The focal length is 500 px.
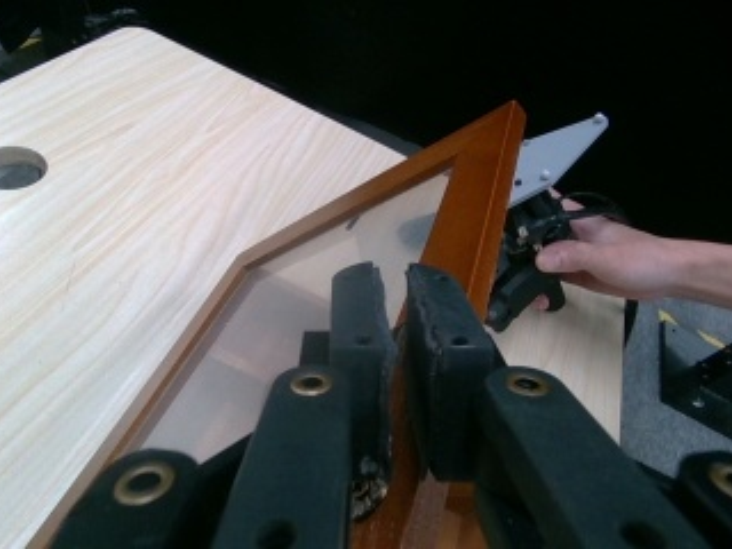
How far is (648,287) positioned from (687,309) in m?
1.616

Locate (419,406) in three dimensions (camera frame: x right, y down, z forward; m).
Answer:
(0.009, 0.023, 0.088)

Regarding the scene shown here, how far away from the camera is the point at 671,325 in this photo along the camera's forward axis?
1645mm

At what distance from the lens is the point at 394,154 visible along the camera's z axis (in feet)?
1.764

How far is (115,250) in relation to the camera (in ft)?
1.164

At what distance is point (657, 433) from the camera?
136.8 centimetres

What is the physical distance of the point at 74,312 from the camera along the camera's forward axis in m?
0.316

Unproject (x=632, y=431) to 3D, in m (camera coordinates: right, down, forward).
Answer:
(0.707, 0.417, 1.345)

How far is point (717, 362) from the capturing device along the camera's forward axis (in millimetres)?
1486

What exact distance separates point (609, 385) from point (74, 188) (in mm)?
467

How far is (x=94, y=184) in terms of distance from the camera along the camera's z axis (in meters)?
0.386

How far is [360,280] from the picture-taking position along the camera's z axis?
0.354 ft

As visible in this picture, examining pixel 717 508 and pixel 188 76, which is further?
pixel 188 76

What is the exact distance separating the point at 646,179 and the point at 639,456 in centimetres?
90.6

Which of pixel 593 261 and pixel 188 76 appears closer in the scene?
pixel 593 261

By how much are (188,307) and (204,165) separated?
5.98 inches

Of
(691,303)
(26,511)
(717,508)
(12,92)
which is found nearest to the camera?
(717,508)
